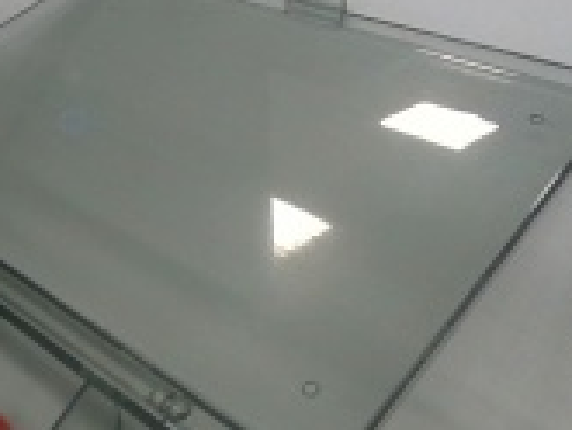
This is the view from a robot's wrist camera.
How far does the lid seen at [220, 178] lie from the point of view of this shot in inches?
8.4 in
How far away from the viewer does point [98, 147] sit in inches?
9.1 in
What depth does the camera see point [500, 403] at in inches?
6.4 in
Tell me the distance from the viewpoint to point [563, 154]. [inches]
7.4 in
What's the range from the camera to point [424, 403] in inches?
6.5 in
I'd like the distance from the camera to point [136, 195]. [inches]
8.6 in
